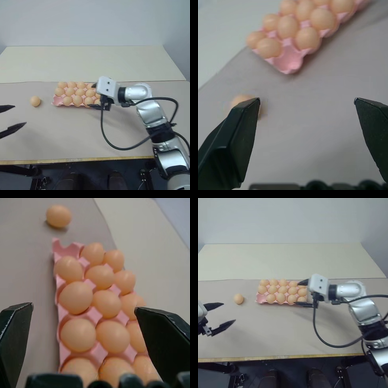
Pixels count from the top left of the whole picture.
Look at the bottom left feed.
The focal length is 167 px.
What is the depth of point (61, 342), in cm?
18.2
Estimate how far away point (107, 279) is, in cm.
24.4
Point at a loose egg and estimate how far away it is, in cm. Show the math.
Position in the image: (58, 215)
Opposite edges: (46, 217), (71, 217)
Span in pixels = 71 - 46 = 25 px
Actual span ≈ 5.0 cm
Distance = focal length × actual span / span in pixels = 167 × 5.0 / 25 = 33.4 cm
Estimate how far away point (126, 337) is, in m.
0.200
